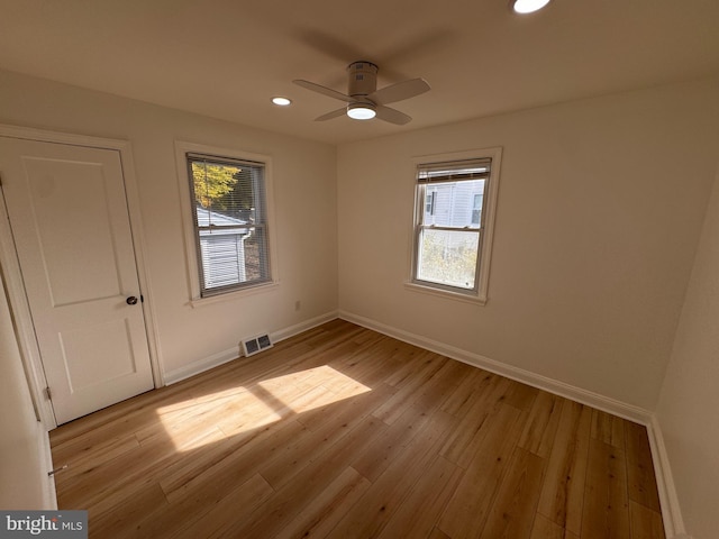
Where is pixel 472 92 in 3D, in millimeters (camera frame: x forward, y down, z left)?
(2088, -1297, -828)

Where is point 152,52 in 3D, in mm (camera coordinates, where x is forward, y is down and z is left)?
(1575, -1202, 1146)

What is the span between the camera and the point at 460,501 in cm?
164

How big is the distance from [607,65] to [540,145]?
29.1 inches

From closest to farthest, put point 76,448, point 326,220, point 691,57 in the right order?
point 691,57 < point 76,448 < point 326,220

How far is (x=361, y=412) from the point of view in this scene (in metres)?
2.35

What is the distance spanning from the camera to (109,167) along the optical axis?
2.16m

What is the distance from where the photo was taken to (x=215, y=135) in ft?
8.91

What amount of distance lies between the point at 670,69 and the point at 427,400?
2.77 metres

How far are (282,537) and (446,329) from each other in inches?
92.7

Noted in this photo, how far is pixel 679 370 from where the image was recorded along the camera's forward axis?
1844 millimetres

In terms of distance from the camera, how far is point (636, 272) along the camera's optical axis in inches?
83.5

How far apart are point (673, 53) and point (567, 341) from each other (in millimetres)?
2028

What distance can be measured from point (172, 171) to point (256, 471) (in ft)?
8.05

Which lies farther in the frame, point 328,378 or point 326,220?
point 326,220

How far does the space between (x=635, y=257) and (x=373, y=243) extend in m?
2.48

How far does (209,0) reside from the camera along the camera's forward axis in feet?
3.89

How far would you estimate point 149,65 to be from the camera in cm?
172

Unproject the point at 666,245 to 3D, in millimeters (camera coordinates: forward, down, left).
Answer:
(1995, -169, -2152)

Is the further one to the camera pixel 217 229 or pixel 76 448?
pixel 217 229

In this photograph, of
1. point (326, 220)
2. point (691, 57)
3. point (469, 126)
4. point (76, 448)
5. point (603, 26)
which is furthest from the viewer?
point (326, 220)

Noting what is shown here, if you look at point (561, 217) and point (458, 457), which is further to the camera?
point (561, 217)

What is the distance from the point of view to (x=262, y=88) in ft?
6.64
